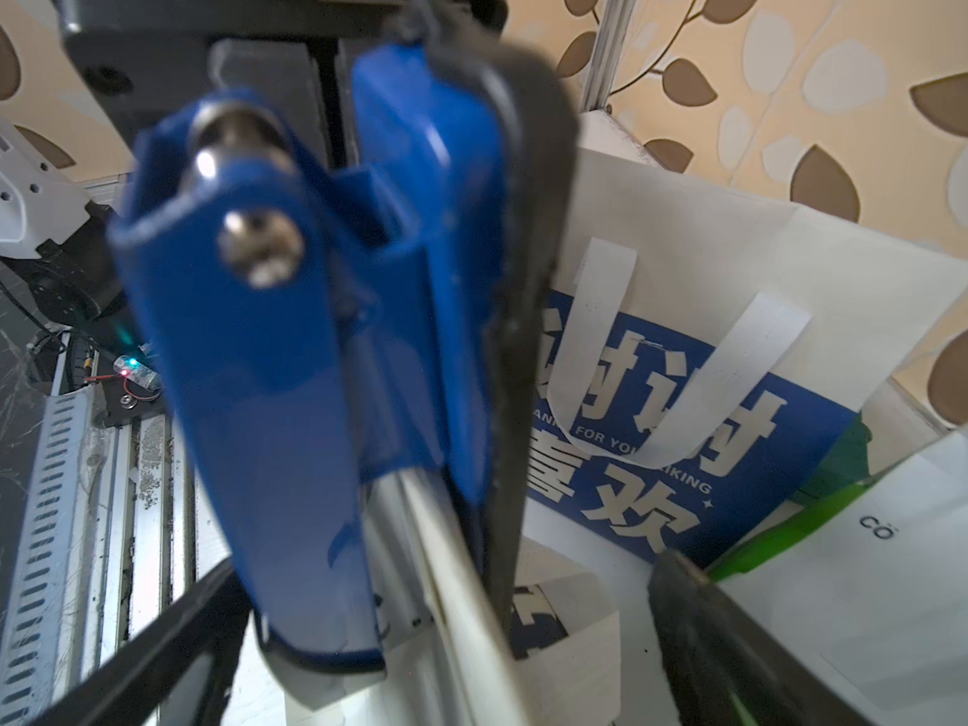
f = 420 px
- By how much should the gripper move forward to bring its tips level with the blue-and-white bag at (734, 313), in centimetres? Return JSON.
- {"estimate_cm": 13.7}
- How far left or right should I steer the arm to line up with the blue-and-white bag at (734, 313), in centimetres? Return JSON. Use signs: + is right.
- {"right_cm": 14.8}
